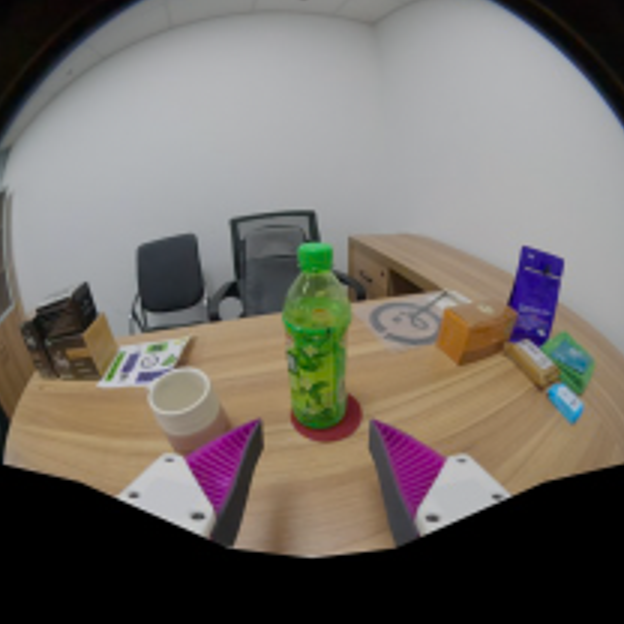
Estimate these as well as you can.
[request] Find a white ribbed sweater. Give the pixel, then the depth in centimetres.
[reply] Not visible.
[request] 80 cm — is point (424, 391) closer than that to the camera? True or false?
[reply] True.
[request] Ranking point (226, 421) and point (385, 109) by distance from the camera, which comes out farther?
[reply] Point (385, 109).
